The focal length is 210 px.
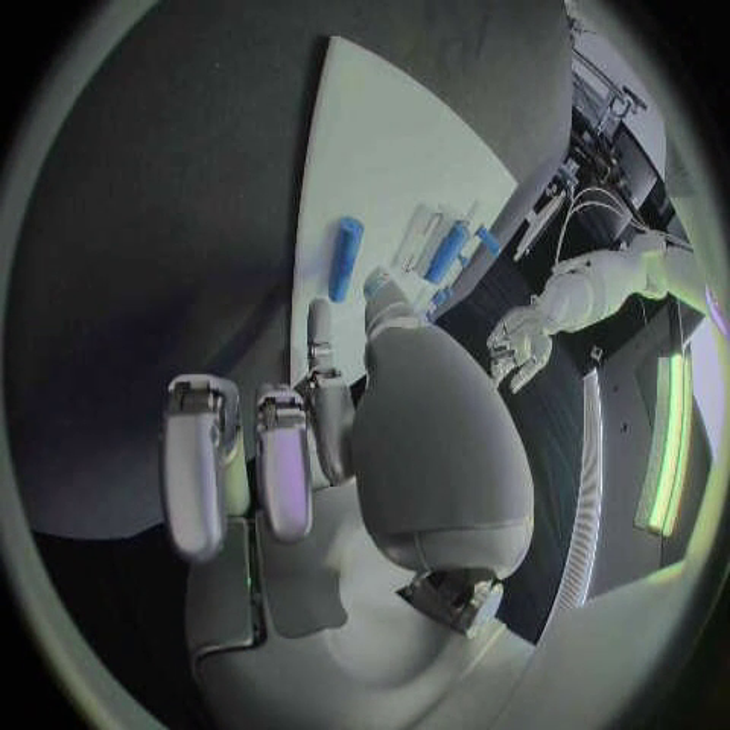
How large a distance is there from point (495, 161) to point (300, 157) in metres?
0.225

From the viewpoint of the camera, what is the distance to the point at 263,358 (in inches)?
6.38

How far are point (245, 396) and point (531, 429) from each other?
4.951 feet

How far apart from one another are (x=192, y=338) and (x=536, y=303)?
1.700 ft

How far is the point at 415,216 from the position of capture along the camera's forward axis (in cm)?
15.4

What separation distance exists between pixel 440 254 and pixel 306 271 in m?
0.143

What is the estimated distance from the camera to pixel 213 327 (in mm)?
103

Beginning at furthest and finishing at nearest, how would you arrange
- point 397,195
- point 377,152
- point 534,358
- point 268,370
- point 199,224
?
point 534,358
point 268,370
point 397,195
point 377,152
point 199,224

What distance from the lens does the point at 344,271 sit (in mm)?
123

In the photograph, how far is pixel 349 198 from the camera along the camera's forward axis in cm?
10.2

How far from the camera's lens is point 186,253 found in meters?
0.065

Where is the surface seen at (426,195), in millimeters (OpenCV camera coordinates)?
(55, -111, 140)

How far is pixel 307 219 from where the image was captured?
95 mm

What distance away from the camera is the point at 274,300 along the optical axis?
125 mm

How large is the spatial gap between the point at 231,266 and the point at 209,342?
46mm

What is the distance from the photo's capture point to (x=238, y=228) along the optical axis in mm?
76

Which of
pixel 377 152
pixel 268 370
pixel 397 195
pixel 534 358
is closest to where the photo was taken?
pixel 377 152

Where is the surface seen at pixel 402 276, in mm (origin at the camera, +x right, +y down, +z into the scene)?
(48, -78, 216)

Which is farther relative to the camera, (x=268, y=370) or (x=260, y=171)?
(x=268, y=370)

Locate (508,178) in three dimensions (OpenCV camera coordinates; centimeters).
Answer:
(22.0, -21.8, 20.3)

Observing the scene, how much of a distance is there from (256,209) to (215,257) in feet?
0.088

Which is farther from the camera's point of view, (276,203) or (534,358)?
(534,358)

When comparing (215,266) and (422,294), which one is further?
(422,294)
